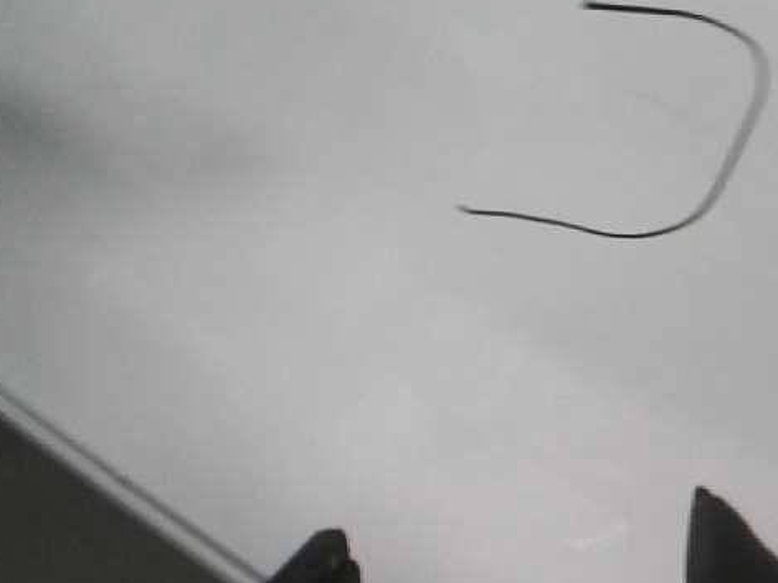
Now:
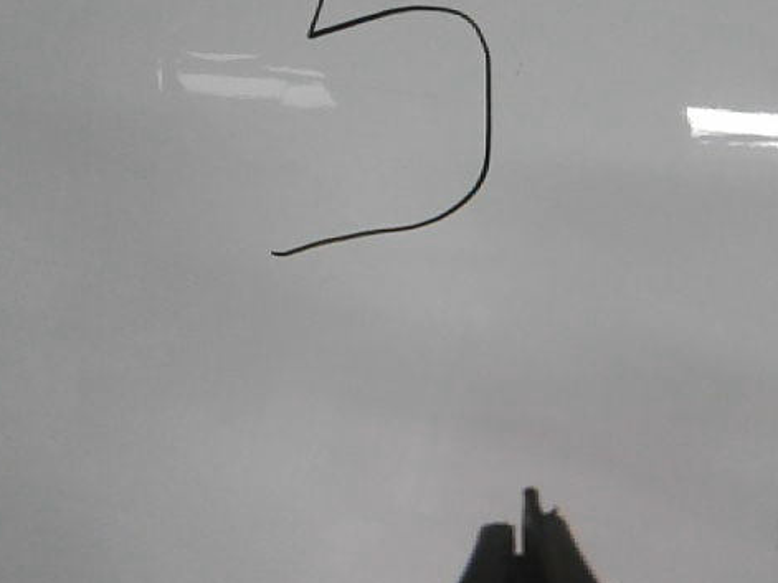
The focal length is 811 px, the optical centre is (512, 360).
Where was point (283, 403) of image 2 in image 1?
[417, 348]
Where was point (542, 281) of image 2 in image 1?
[718, 340]
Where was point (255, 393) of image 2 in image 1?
[393, 328]
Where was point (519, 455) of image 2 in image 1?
[627, 487]
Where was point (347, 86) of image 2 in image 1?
[597, 71]
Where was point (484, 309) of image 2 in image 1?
[648, 343]
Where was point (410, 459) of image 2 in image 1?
[520, 448]
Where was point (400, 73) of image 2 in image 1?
[657, 79]
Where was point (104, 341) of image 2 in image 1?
[265, 220]
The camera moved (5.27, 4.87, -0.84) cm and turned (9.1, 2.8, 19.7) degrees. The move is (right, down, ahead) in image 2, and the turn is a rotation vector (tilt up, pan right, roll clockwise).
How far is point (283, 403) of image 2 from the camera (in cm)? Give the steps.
In image 1: (417, 348)
Lens distortion: small
With the camera's turn undone = (417, 348) rotated by (-9.1, -2.8, -19.7) degrees = (400, 516)
Parallax in x = 400 − 283 = 117 px
Pixels from centre = 400 − 512 = -112 px
Depth = (focal length × move right − pixels from centre × move ahead) / parallax = (811 × 5.27 − (-112) × (-0.84)) / 117 = (4273.97 − 94.08) / 117 = 4179.89 / 117 = 35.7 cm
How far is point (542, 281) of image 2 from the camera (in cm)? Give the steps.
In image 1: (718, 340)
Lens distortion: small
With the camera's turn undone = (718, 340) rotated by (-9.1, -2.8, -19.7) degrees = (681, 405)
Parallax in x = 681 − 542 = 139 px
Pixels from centre = 681 − 512 = 169 px
Depth = (focal length × move right − pixels from centre × move ahead) / parallax = (811 × 5.27 − 169 × (-0.84)) / 139 = (4273.97 − (-141.96)) / 139 = 4415.93 / 139 = 31.8 cm
